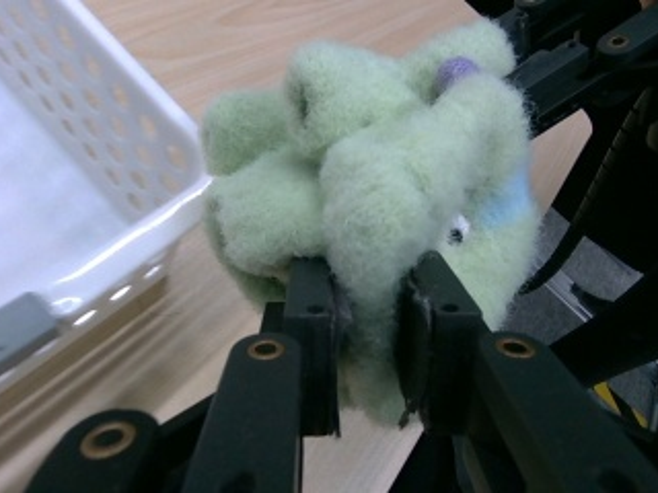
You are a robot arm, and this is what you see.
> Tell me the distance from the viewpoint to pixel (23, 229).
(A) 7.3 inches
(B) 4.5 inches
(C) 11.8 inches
(A) 7.3 inches
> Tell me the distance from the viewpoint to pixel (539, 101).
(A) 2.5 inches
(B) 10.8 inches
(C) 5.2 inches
(C) 5.2 inches
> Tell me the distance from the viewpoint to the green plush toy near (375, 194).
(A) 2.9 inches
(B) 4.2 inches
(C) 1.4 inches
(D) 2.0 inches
(A) 2.9 inches
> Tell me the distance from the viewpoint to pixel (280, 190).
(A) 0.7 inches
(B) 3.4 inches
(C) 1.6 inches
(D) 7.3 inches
(B) 3.4 inches
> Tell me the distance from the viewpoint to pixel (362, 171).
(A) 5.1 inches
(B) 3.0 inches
(B) 3.0 inches
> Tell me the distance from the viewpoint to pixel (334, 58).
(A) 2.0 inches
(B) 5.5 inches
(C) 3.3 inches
(C) 3.3 inches
